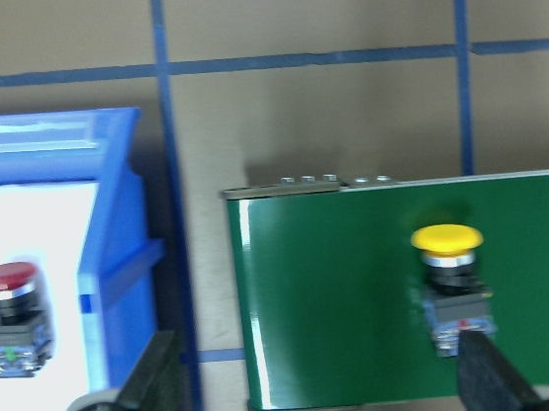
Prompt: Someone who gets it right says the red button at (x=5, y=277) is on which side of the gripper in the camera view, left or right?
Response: left

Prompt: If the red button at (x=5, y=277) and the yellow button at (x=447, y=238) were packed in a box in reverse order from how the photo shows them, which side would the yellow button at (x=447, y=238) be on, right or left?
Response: left

